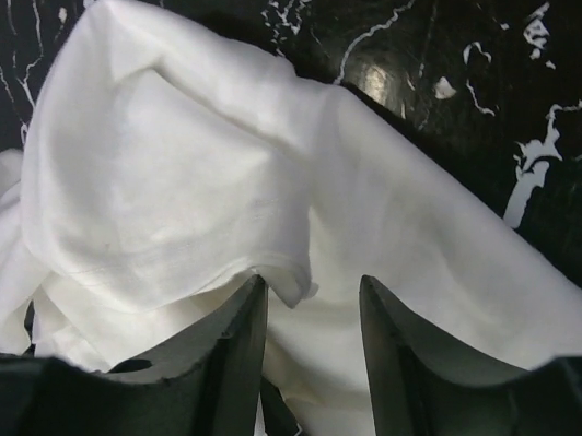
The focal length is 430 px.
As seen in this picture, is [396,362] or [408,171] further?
[408,171]

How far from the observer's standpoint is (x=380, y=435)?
0.342 feet

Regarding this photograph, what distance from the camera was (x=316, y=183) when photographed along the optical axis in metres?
0.151

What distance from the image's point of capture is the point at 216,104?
159mm

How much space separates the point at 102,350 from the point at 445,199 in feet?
0.560

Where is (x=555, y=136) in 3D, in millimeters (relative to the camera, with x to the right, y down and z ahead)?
(81, -25, 127)

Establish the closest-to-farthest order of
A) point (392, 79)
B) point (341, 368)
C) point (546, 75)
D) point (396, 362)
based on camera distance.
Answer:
point (396, 362) < point (546, 75) < point (392, 79) < point (341, 368)

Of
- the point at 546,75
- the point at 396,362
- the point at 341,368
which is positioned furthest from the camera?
the point at 341,368

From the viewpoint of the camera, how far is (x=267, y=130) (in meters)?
0.151

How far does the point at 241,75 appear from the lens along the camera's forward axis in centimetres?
15.3

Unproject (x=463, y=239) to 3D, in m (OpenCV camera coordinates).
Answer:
(0.056, 0.007, 0.135)

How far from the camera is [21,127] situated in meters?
0.265

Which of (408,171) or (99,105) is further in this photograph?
(99,105)

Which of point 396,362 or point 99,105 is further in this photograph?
point 99,105

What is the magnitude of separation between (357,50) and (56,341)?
0.231 metres

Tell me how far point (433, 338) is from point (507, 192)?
73 millimetres

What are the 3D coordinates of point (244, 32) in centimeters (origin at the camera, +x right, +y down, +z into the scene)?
(-1.8, -7.3, 17.1)

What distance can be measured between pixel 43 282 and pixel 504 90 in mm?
221

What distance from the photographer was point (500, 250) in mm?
130

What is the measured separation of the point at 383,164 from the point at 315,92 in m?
0.034

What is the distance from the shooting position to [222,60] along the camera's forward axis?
155 mm

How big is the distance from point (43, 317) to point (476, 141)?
243 mm

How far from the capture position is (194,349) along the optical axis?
86mm
